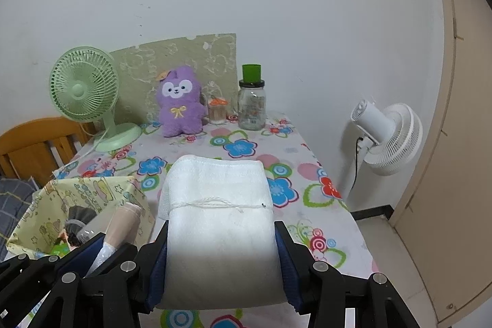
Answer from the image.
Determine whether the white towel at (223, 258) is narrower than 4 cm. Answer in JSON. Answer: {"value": false}
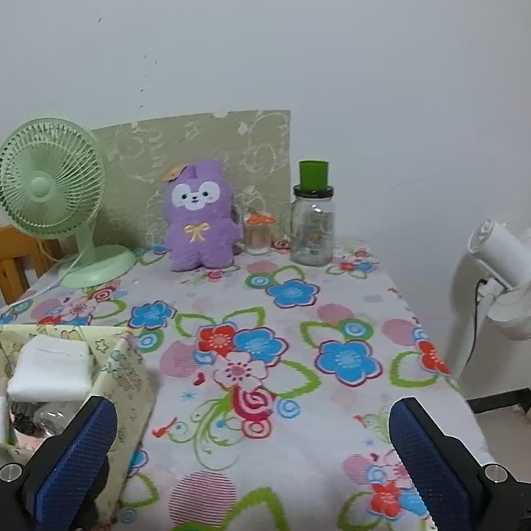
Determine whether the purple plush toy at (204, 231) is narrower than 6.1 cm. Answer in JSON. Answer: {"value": false}
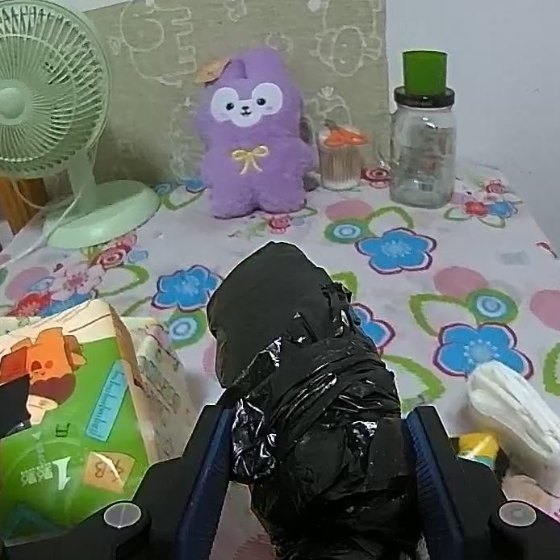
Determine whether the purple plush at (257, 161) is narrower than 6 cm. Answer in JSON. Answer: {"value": false}
